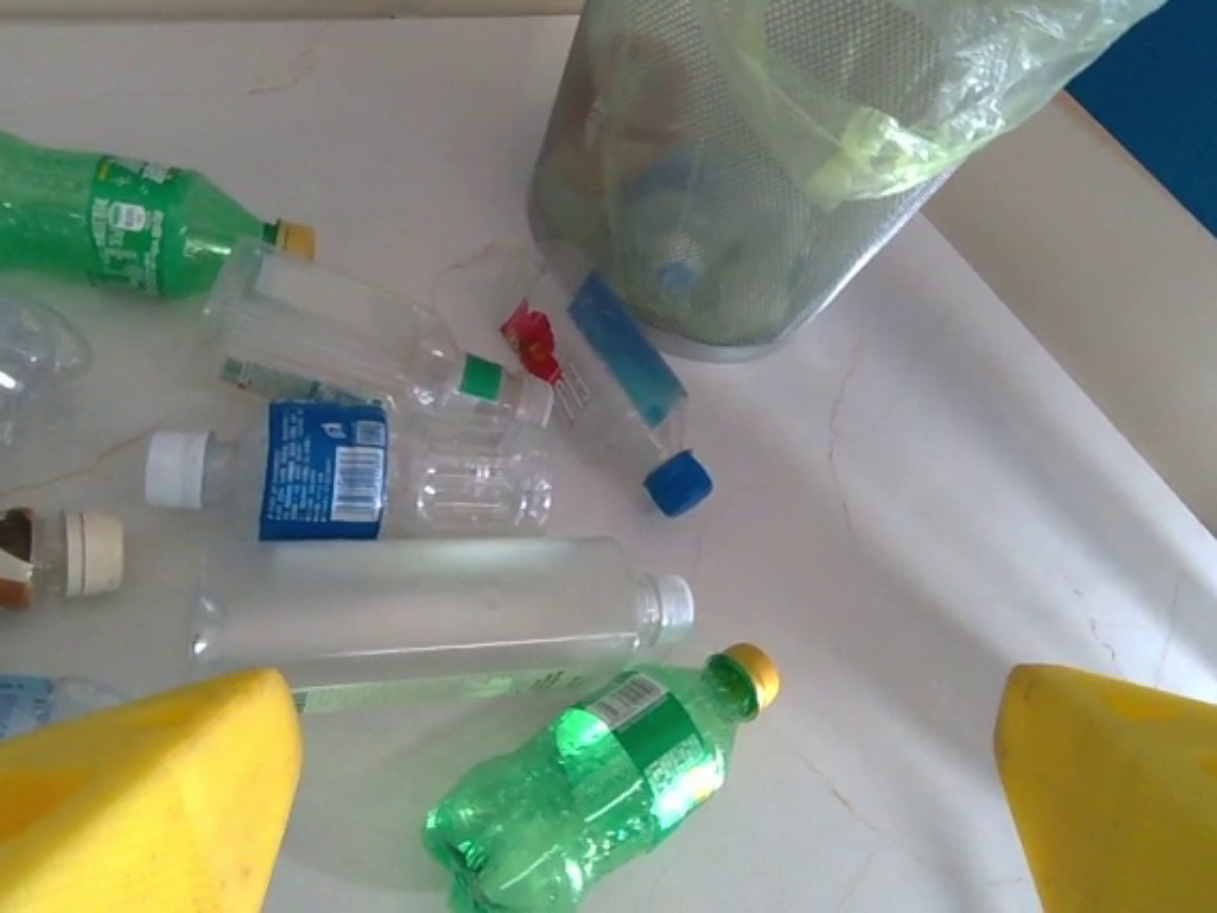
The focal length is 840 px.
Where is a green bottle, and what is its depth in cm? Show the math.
Location: (548, 817)
Edges: (565, 710), (651, 848)
Span in the image = sqrt((651 - 565)**2 + (848 - 710)**2) = 163 px
Actual span ~ 5.9 cm
Depth = focal length * actual span / span in the image = 840 * 5.9 / 163 = 30.4 cm
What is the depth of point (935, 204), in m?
0.82
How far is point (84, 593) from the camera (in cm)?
31.2
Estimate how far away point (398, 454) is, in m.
0.35
